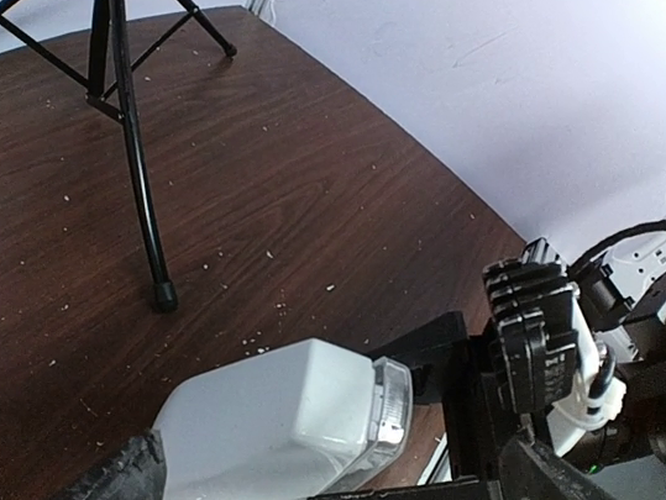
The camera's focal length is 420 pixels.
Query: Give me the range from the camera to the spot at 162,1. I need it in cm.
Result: 56.9
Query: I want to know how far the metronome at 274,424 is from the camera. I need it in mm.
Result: 136
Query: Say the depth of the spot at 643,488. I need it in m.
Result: 0.437
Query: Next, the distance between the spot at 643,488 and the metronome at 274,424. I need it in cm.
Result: 65.0
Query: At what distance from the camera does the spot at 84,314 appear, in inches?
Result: 11.3
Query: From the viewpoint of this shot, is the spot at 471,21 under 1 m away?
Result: yes
